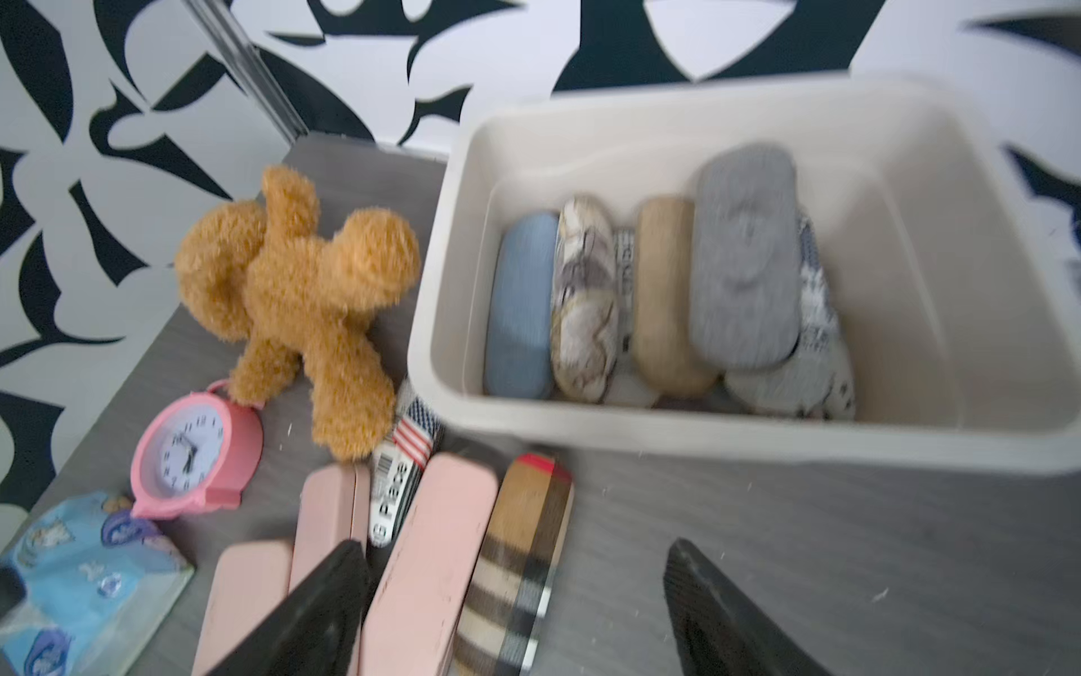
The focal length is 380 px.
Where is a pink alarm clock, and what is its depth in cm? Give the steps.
Pixel: (200, 444)
Edge pixels: (185, 397), (203, 511)
Span in pixels = sqrt((203 - 185)^2 + (511 - 397)^2) = 115 px
Actual span ≈ 11.2 cm
Depth = focal length * actual span / span in pixels = 380 * 11.2 / 115 = 37.0 cm
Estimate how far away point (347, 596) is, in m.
0.09
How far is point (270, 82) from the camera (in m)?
0.56
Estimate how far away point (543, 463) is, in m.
0.31
